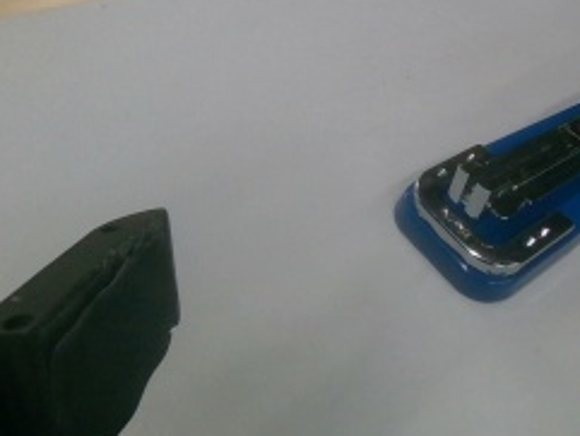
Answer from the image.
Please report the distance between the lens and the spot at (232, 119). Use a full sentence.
The spot at (232, 119) appears at a camera distance of 24.6cm.

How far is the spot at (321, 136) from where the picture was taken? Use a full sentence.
Relative to the camera, the spot at (321, 136) sits at a depth of 24.1cm.

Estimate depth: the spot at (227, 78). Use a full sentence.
The estimated depth of the spot at (227, 78) from the camera is 26.5cm.

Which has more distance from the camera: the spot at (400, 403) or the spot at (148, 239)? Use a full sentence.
In this photo, of the spot at (148, 239) and the spot at (400, 403), the more distant one is the spot at (400, 403).

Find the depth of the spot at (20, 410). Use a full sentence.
In camera coordinates, the spot at (20, 410) has a depth of 6.7cm.

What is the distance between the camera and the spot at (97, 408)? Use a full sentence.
By my estimate, the spot at (97, 408) is 7.4cm from the camera.

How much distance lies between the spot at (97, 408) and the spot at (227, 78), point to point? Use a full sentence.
The spot at (97, 408) and the spot at (227, 78) are 21.3cm apart.

